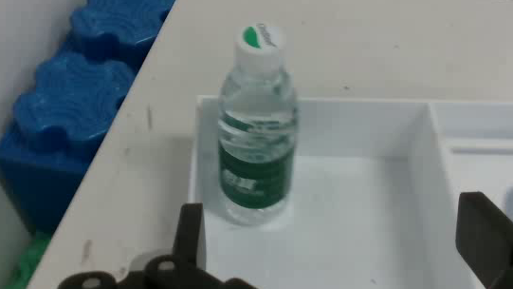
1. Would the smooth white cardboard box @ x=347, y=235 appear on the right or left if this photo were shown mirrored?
Left.
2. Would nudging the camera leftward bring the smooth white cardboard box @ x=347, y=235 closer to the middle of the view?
No.
